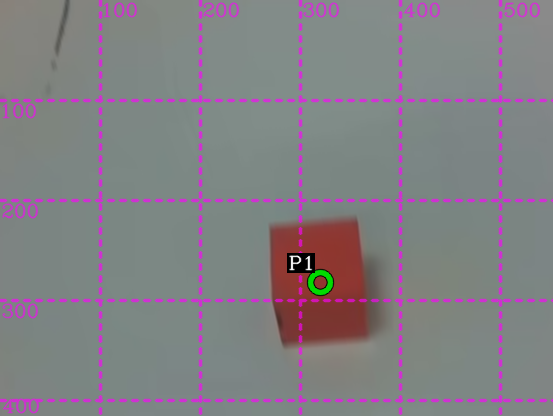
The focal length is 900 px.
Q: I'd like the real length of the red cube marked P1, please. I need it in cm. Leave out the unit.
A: 5.3
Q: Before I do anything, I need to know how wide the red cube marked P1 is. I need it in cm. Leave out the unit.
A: 3.8
